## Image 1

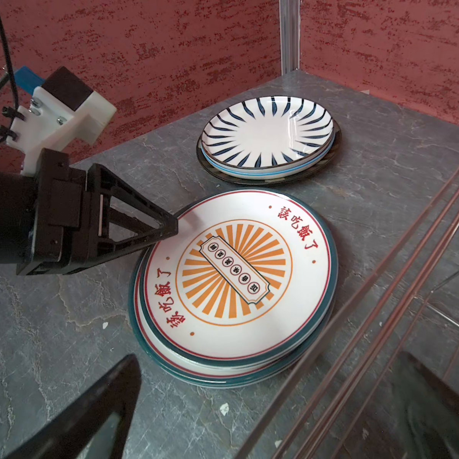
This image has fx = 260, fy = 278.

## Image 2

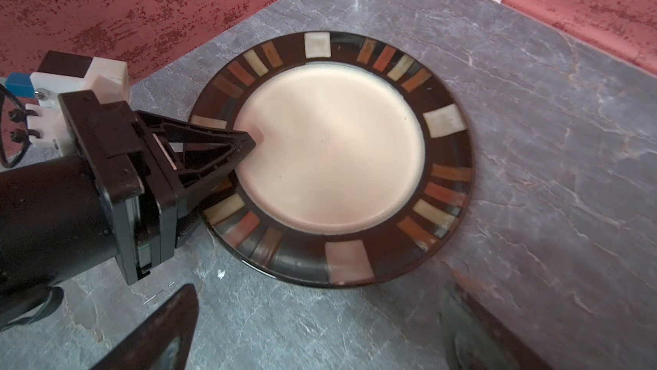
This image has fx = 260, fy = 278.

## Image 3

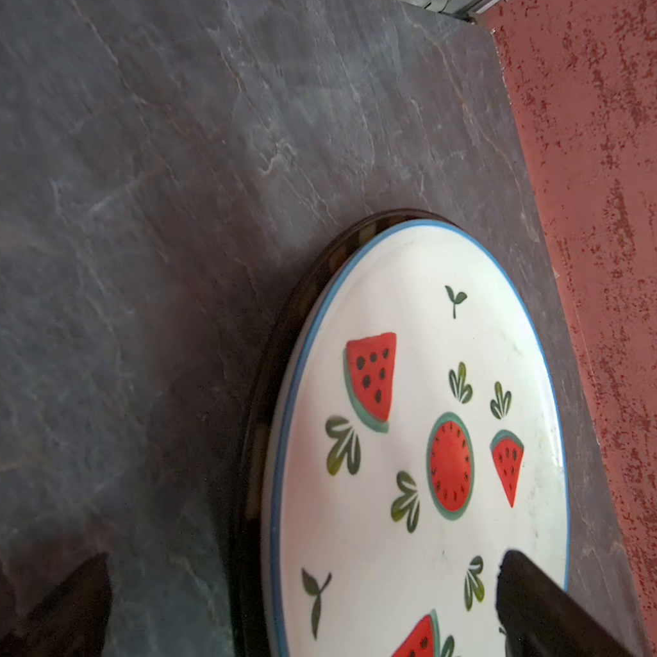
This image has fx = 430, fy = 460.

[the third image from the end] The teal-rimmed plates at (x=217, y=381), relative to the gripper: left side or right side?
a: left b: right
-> a
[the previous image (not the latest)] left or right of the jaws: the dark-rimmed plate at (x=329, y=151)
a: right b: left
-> a
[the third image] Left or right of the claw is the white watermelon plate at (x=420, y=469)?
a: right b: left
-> a
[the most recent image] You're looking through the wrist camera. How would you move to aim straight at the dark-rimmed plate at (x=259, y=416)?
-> Left: 1.0 cm / up: 1.9 cm.
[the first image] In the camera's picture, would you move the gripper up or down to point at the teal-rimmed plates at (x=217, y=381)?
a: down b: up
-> a
